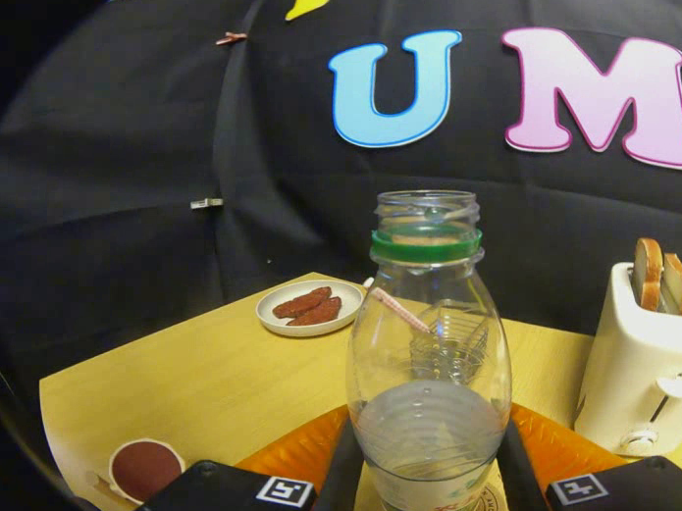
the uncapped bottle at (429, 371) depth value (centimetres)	8.5
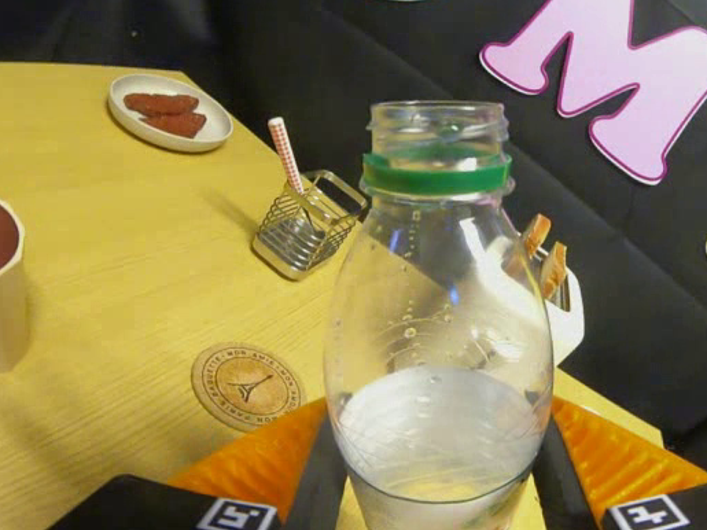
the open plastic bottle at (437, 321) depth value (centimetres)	9.3
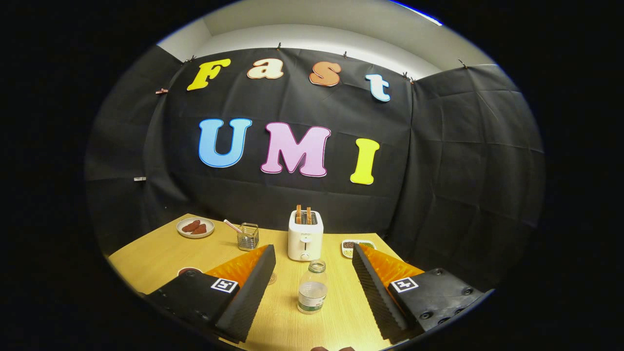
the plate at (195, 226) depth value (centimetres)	57.0
